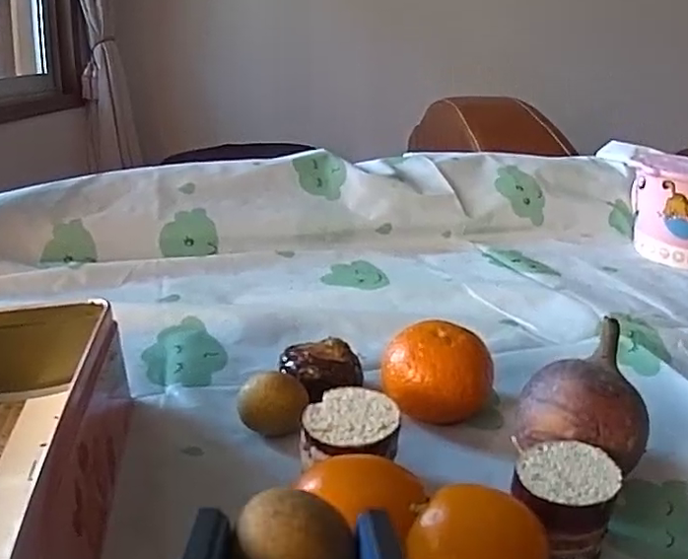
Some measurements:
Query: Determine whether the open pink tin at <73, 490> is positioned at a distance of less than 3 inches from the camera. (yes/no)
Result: no
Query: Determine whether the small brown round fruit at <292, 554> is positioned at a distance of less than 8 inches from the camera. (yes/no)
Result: yes
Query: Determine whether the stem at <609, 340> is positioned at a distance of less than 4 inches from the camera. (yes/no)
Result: no
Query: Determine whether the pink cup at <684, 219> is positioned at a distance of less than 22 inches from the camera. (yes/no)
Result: yes
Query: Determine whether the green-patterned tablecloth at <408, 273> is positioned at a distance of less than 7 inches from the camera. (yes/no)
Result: no
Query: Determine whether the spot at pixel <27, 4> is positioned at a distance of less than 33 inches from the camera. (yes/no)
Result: no
